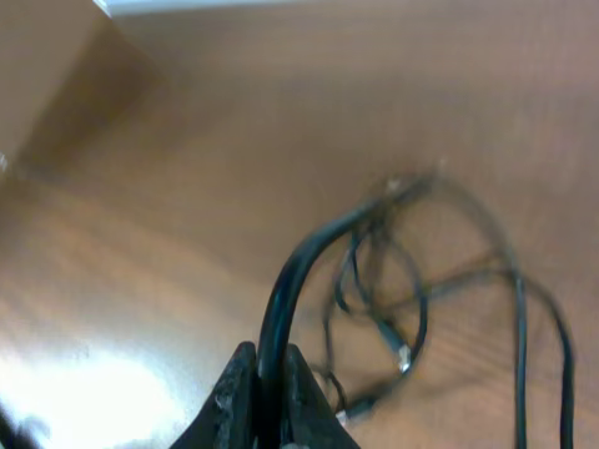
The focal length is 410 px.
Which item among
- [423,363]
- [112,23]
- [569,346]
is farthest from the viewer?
[112,23]

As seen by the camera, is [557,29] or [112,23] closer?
[557,29]

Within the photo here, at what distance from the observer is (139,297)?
1.673ft

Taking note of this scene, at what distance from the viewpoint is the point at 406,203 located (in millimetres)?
407

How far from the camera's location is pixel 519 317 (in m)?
0.328

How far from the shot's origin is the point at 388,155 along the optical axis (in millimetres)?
437

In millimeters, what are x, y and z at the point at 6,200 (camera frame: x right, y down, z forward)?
(-594, -49, 774)

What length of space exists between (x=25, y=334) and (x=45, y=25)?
65.3 centimetres

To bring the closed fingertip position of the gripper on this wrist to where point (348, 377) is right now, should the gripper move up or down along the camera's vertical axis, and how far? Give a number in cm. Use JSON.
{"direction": "down", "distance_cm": 10.1}

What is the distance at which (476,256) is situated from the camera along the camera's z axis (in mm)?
360

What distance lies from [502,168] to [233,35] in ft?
1.555

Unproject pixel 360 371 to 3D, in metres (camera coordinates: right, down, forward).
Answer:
(0.052, 0.129, 0.361)

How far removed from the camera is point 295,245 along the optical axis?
441 mm

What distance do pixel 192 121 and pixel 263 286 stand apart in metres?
0.307

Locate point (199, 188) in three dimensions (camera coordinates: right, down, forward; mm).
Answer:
(-137, -48, 541)

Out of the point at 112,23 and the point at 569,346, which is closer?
the point at 569,346

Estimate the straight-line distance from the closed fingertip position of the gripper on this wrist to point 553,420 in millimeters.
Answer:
290

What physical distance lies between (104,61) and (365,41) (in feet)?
1.949

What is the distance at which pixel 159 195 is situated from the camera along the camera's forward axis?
572 millimetres

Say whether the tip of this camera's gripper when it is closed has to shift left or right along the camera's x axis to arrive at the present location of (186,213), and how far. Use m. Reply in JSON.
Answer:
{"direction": "left", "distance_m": 0.144}

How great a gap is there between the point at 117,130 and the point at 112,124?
2.8 cm

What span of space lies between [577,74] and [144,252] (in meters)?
0.520

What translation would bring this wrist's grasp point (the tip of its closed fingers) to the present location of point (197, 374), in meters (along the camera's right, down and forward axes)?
(-0.102, 0.127, 0.334)

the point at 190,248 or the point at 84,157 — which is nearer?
the point at 190,248

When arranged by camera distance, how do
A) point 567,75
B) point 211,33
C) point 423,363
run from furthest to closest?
point 211,33 > point 567,75 > point 423,363

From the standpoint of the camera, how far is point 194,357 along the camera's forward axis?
0.438 meters

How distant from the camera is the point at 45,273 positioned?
617 mm
